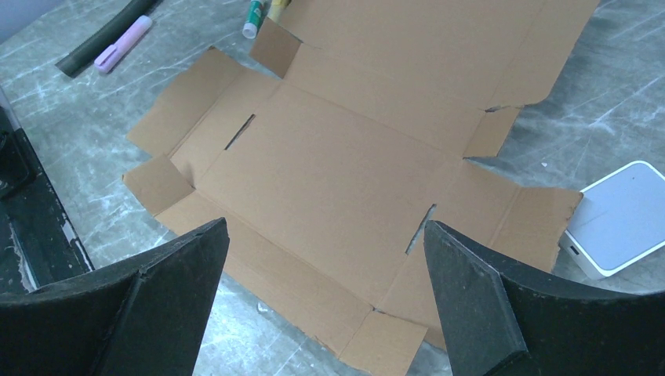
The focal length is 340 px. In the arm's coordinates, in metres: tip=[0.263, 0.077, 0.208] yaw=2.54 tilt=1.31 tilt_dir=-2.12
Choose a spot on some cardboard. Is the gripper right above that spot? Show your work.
Cardboard: pixel (317, 154)
Going straight down, the gripper lands at: (371, 292)
Offset right in the picture: about -0.057 m
Offset up in the picture: about 0.156 m
Picture right, in the arm's axes = (cos(yaw), sin(yaw)) = (cos(2.54), sin(2.54)) = (-0.824, 0.566)
Picture up, in the arm's axes = (-sin(yaw), cos(yaw)) = (-0.566, -0.824)
Move = offset right * picture right + offset up * picture up = -0.057 * (-0.824, 0.566) + 0.156 * (-0.566, -0.824) = (-0.041, -0.161) m
Goal = tip + move = (0.263, 0.077) + (-0.041, -0.161) = (0.222, -0.084) m
Length of the move = sqrt((-0.041)^2 + (-0.161)^2) = 0.166 m
Lined up (within 0.02 m)? 0.166 >= 0.02, so no
